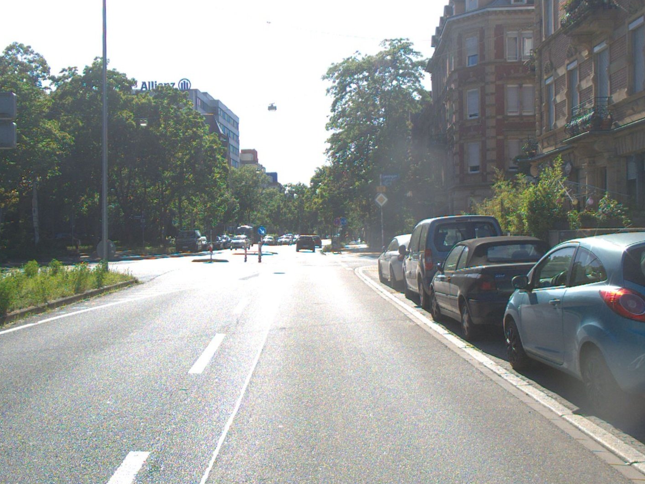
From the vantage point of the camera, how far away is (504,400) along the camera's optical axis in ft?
22.9

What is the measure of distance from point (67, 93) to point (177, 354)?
5489 centimetres

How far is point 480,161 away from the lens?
5070 cm

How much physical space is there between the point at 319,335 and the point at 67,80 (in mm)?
54637

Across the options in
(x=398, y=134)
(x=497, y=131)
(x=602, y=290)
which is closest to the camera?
(x=602, y=290)

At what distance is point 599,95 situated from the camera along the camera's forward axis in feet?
86.1

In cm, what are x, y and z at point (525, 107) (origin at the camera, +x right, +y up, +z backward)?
(1368, 863, -5004)

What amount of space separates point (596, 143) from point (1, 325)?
65.5 ft

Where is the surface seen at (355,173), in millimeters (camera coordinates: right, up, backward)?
(3145, 6247, -70617)

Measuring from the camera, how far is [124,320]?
1265 centimetres

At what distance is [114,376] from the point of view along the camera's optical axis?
7.88 m

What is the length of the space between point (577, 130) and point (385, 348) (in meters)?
18.7

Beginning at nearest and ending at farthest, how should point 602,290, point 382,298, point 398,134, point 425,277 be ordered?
point 602,290 < point 425,277 < point 382,298 < point 398,134

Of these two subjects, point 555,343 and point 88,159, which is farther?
point 88,159

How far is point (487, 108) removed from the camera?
50082 mm

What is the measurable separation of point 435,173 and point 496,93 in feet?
54.3

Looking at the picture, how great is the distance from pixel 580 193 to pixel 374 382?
1882 centimetres

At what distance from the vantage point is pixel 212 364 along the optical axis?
876cm

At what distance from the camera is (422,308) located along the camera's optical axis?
1545 cm

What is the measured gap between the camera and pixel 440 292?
1282 centimetres

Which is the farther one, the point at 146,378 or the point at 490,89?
the point at 490,89

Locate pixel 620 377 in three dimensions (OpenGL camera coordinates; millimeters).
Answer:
(2457, -1067, -6175)

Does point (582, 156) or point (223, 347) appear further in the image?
point (582, 156)
